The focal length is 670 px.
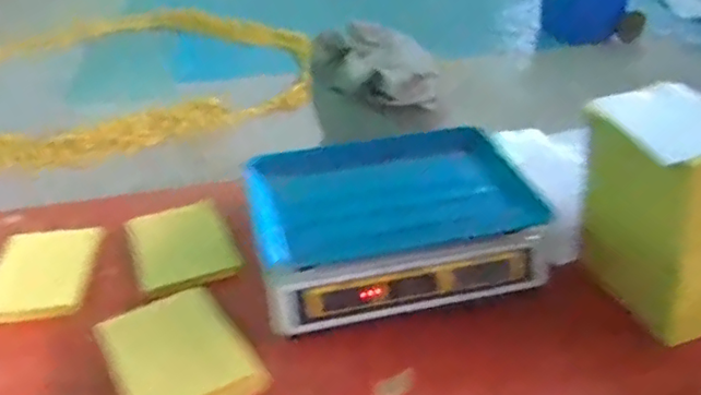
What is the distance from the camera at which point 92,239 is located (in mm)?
865

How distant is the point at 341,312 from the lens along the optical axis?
0.712m

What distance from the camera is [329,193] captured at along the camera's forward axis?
788 millimetres

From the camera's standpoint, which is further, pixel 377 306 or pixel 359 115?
pixel 359 115

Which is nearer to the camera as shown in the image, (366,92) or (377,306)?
(377,306)

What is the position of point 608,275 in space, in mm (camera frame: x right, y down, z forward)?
(301, 91, 778)

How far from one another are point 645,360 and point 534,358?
11.1cm

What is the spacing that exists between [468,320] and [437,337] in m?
0.042

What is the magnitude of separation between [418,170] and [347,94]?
109.8 cm

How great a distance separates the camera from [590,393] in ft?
2.234

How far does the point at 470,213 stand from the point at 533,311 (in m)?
0.130

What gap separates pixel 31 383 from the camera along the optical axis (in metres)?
0.668

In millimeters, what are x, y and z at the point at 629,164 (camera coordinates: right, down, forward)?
(274, -33, 654)

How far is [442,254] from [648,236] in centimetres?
21.7

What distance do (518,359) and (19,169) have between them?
229.4cm

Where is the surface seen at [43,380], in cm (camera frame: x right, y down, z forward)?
(-30.9, 18.4, 66.9)

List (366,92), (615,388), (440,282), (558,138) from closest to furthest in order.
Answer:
(615,388)
(440,282)
(558,138)
(366,92)

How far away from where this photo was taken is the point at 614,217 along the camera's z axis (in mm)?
719

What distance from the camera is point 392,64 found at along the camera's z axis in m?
2.153

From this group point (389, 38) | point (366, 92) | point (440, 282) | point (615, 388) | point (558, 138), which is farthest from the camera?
point (389, 38)

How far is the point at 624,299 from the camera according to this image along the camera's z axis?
793mm

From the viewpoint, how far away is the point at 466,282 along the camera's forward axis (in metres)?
0.751
